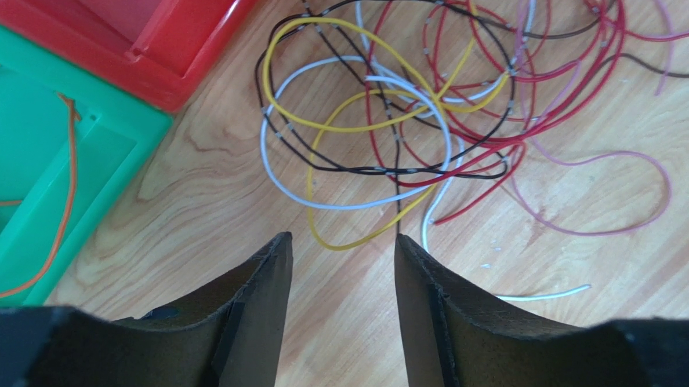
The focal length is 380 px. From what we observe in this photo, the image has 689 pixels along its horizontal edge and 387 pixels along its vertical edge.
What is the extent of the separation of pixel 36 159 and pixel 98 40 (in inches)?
3.77

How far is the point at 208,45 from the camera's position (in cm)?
15.2

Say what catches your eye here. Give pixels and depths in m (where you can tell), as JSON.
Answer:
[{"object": "green bin", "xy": [100, 143], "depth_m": 0.145}, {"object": "single orange cable", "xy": [72, 178]}]

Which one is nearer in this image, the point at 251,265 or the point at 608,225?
the point at 251,265

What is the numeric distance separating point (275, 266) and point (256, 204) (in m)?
0.090

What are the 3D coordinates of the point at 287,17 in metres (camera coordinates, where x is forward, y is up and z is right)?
(0.181, 0.085, -0.027)

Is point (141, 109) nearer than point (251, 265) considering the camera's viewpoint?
No

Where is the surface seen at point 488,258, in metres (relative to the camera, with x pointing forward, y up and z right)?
(0.205, -0.035, 0.079)

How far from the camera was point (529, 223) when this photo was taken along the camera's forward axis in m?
0.203

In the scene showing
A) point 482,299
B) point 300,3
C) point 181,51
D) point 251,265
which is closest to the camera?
point 482,299

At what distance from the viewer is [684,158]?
7.96 inches

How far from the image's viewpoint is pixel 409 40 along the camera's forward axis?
0.612ft

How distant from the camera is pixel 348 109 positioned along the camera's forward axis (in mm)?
190

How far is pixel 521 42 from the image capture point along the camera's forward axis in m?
0.189

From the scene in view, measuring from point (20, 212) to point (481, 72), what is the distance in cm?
21.3

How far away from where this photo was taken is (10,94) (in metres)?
0.178

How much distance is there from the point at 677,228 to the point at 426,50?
173 millimetres

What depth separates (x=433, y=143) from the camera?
7.66 inches
